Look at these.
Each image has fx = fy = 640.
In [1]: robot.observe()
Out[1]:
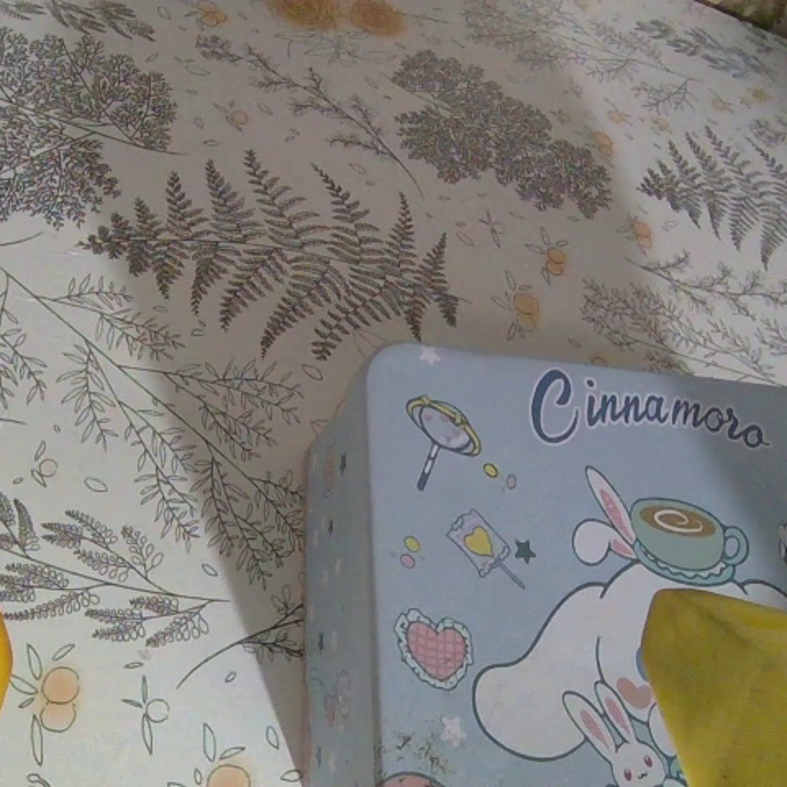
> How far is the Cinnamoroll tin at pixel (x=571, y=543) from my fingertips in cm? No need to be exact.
10
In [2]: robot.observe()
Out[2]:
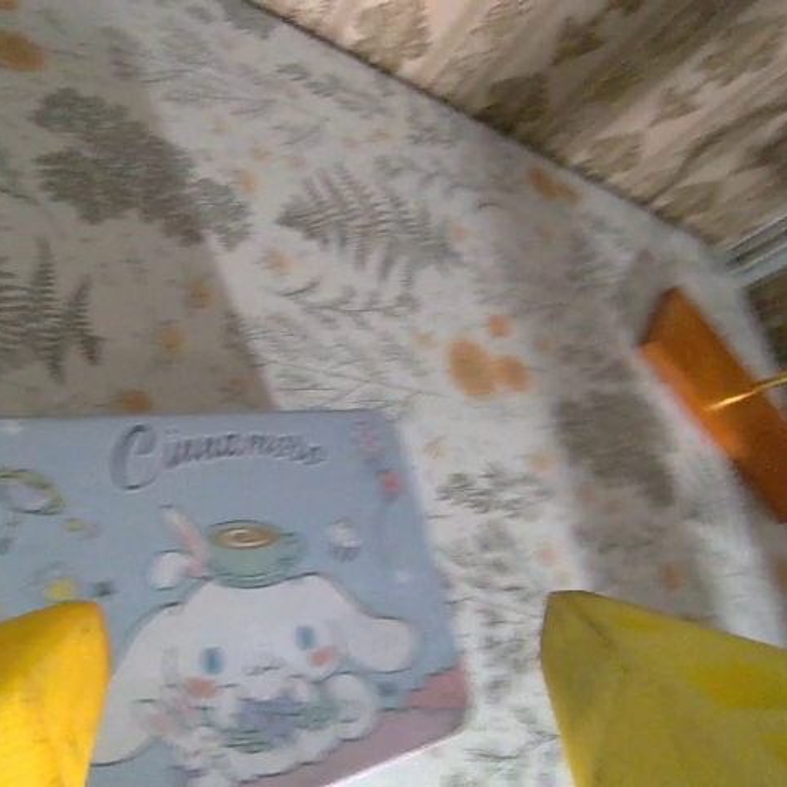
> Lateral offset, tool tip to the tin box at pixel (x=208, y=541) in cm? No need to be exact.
4 left
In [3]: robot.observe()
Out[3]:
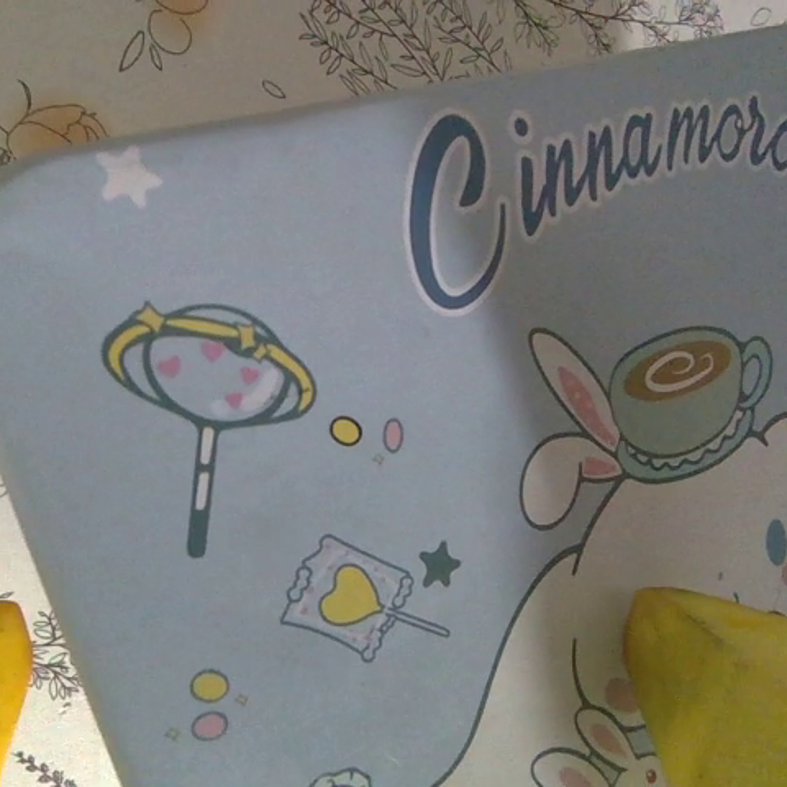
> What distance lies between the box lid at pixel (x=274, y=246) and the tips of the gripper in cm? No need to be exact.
6
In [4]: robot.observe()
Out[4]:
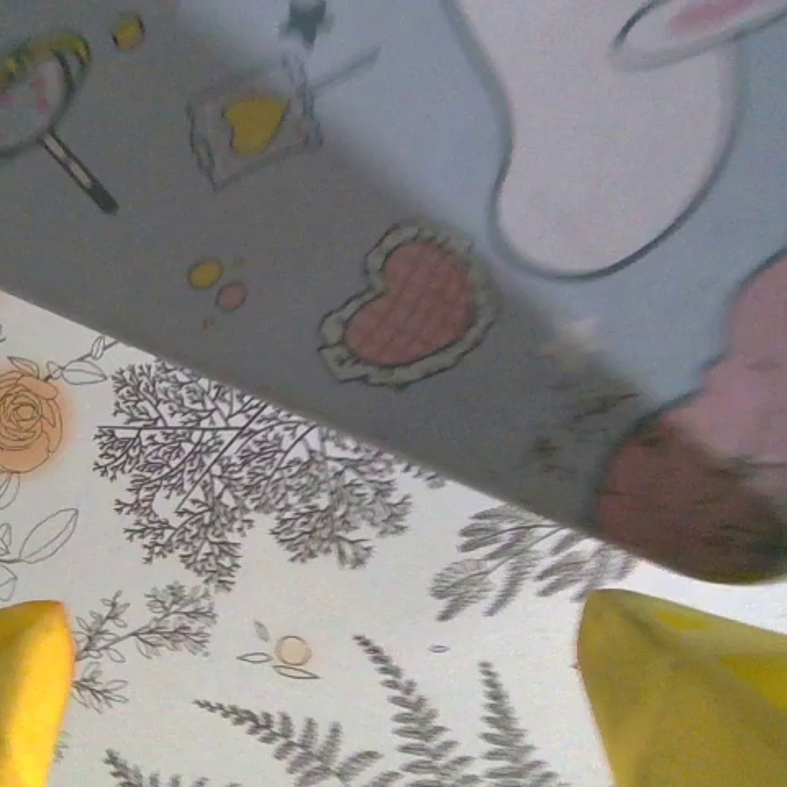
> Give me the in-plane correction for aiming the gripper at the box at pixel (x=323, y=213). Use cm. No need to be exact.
0 left and 6 up
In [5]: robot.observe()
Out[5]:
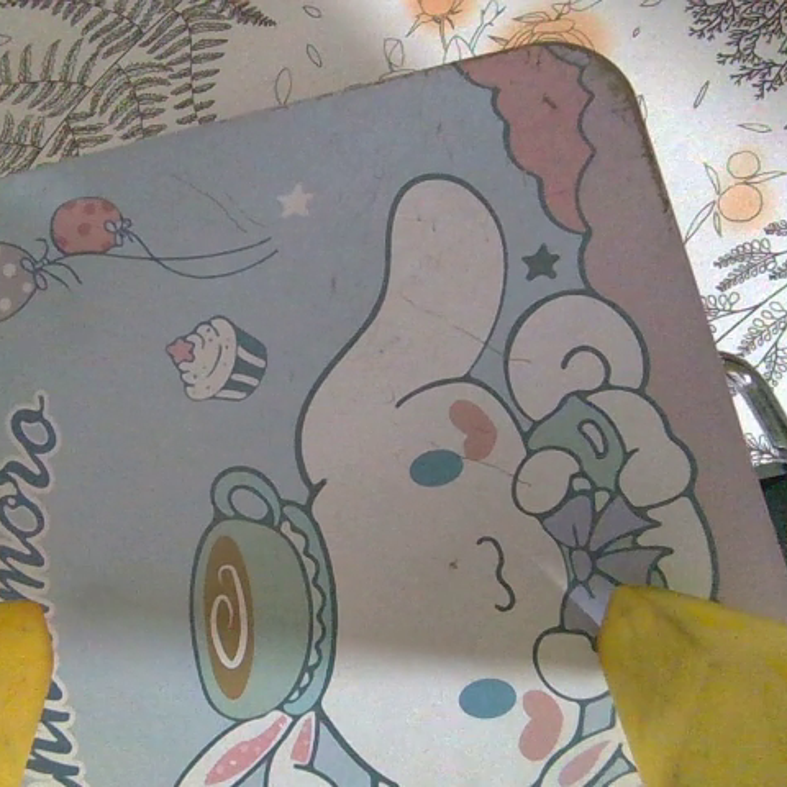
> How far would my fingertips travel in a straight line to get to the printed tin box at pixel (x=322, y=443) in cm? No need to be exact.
3
